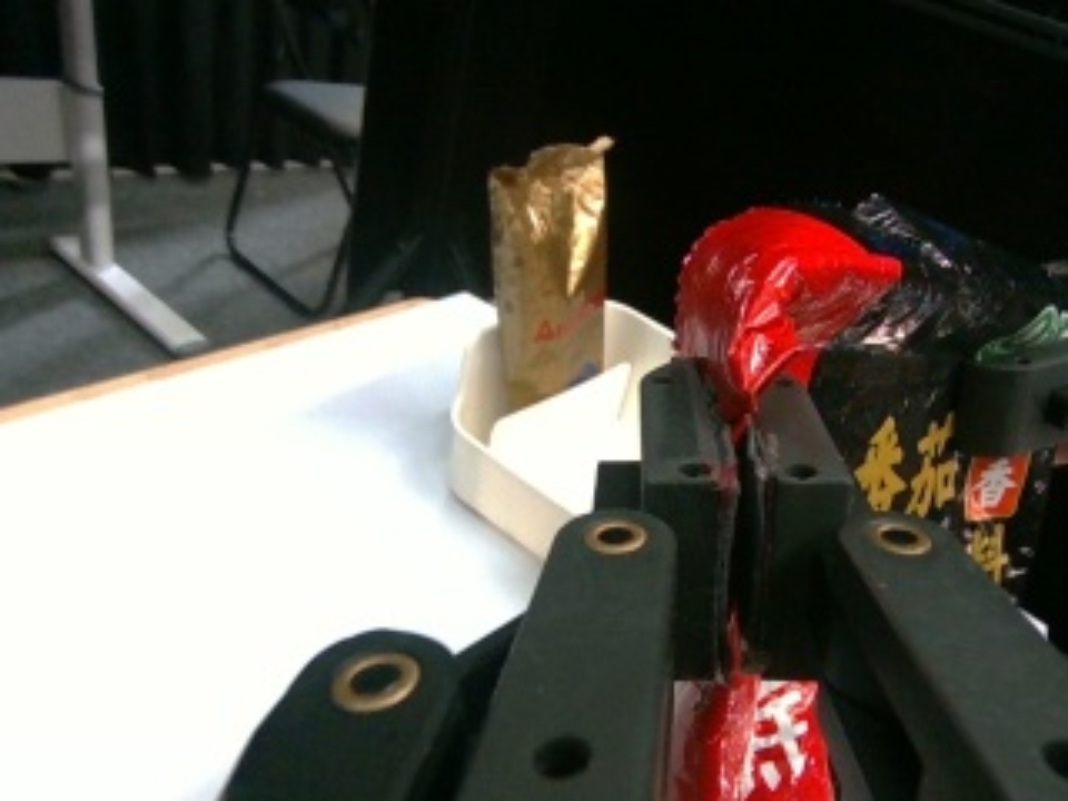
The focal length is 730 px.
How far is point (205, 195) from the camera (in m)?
2.072
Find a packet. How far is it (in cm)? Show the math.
Position in the image: (545, 191)
Endpoints: (549, 148), (549, 395)
Apparent size = 395 - 148 = 247 px
Actual size: about 13.1 cm
Distance from the camera = focal length * actual size / apparent size = 730 * 13.1 / 247 = 38.7 cm
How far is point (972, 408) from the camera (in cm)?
15.9
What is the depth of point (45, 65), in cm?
172.6
